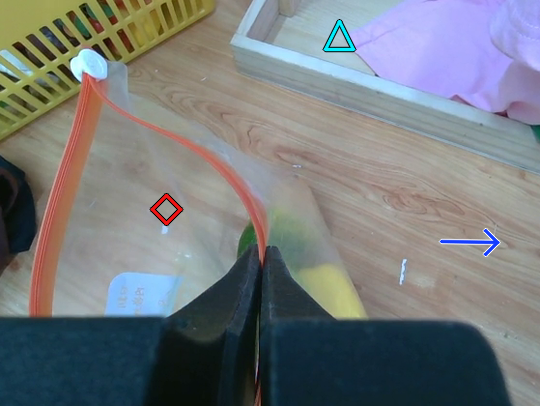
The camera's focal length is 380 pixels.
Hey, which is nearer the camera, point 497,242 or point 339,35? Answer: Point 497,242.
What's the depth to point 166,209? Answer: 0.42 meters.
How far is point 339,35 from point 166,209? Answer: 0.29 meters.
